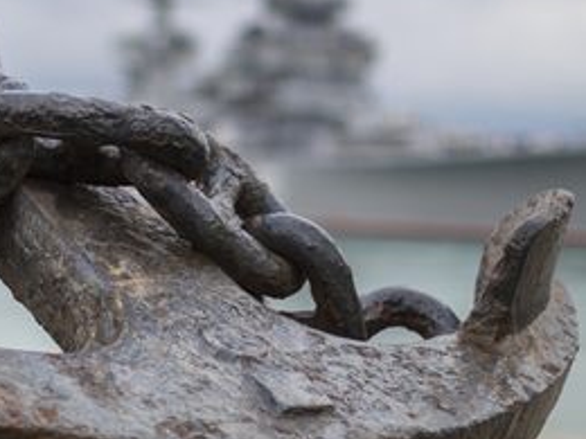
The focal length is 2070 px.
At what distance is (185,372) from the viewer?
8.97 ft

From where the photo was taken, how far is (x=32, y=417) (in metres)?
2.54

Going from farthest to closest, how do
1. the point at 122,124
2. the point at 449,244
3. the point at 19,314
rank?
1. the point at 449,244
2. the point at 19,314
3. the point at 122,124

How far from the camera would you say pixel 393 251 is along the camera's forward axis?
45159mm

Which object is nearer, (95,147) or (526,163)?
(95,147)

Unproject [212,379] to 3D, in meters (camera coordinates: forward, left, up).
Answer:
(2.74, 0.11, -0.21)

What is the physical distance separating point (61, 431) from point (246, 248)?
0.52m

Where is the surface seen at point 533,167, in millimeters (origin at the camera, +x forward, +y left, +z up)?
(51778, -5939, 1293)

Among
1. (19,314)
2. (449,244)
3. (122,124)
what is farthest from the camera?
(449,244)

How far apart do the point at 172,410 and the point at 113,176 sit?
0.58 meters

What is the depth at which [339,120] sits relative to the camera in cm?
5469

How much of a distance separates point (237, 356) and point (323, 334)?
0.18m

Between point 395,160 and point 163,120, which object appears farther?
point 395,160

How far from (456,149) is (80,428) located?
53073mm

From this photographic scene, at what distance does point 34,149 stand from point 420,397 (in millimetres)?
658

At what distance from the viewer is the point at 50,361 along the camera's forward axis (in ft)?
8.70

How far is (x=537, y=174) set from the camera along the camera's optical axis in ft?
171

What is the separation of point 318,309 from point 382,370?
0.24 metres

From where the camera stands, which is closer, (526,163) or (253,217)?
(253,217)

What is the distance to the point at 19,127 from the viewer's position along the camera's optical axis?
9.38 ft

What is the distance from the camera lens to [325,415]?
2.74 meters

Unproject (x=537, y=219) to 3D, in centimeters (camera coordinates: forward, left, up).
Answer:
(313, -37, 0)

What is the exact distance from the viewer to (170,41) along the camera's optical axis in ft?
204
